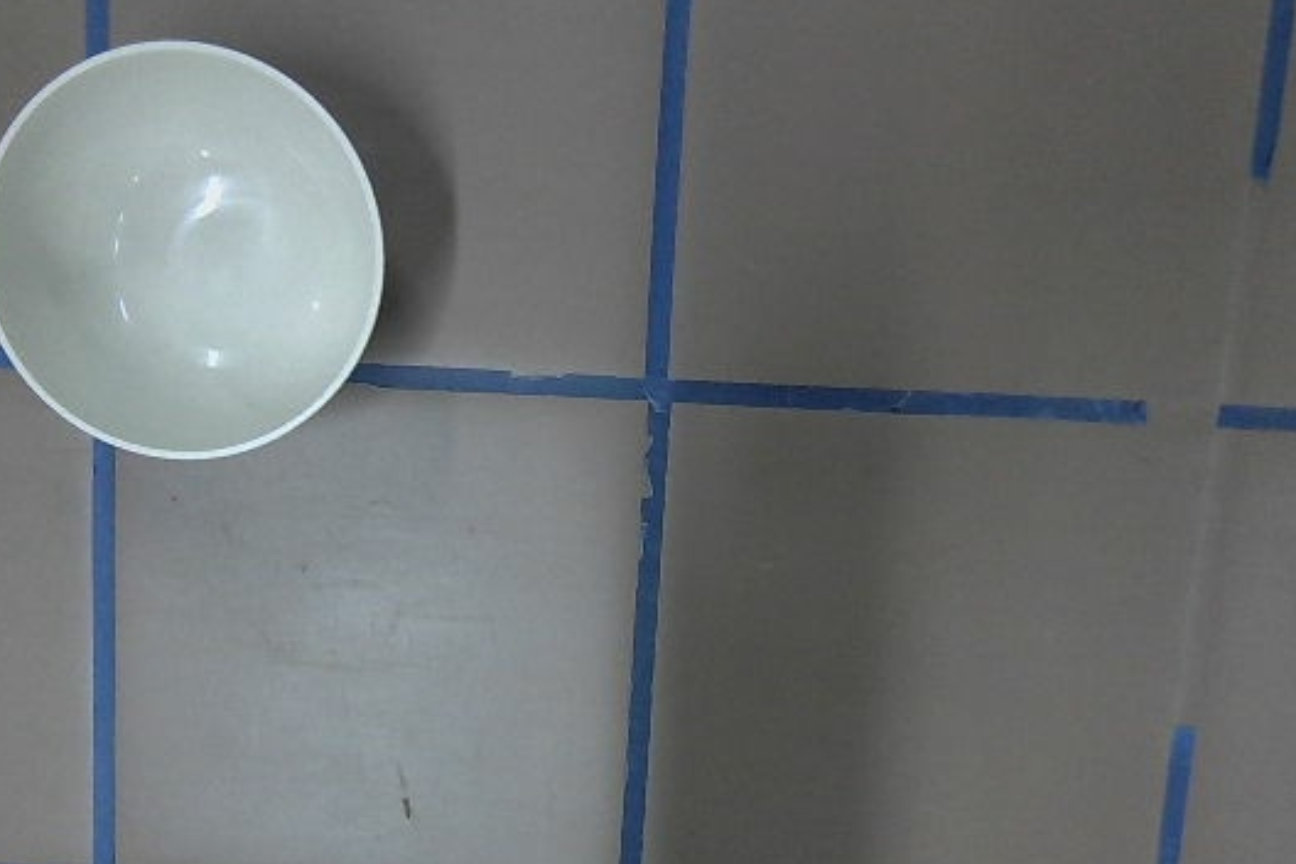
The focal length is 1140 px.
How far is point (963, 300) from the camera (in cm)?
47.6
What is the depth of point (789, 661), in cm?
50.0
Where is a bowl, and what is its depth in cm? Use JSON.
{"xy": [177, 236], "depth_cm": 48.0}
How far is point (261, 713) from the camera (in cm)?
51.1
